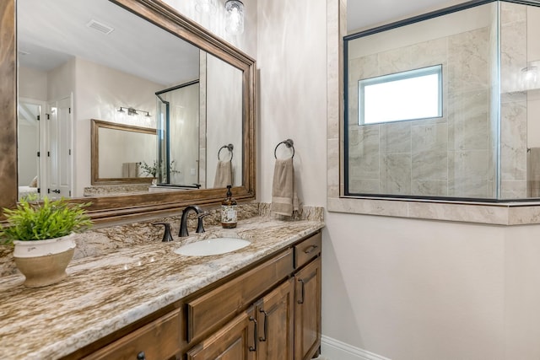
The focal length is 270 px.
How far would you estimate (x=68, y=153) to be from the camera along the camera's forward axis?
1115mm

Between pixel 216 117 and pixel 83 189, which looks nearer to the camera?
pixel 83 189

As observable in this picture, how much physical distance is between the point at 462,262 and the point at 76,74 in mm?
2140

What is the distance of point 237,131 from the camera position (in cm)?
202

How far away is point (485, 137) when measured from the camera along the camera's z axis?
210 centimetres

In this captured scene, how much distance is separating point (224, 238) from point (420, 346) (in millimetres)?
1355

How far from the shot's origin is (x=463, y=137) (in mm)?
2307

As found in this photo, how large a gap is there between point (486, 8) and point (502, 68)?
42 centimetres

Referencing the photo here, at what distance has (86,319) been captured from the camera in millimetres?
613

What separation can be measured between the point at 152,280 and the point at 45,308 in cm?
26

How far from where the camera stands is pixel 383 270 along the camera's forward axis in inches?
67.0

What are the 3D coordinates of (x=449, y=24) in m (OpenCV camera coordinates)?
(1.58, -1.37, 2.34)

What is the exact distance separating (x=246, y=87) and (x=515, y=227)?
6.15 ft

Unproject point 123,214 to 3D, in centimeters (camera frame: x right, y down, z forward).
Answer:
(-68, 16, 124)

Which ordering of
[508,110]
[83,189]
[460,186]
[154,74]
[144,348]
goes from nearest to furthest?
[144,348]
[83,189]
[154,74]
[508,110]
[460,186]

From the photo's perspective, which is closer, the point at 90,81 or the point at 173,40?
the point at 90,81

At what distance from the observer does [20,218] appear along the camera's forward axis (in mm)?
771

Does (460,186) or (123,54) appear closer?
(123,54)

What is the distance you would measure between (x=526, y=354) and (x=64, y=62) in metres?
2.64

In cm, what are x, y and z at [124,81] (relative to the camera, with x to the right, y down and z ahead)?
(-71, -48, 130)

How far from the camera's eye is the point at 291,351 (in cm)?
146

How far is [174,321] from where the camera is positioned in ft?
2.61

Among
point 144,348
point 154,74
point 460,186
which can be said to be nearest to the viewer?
point 144,348
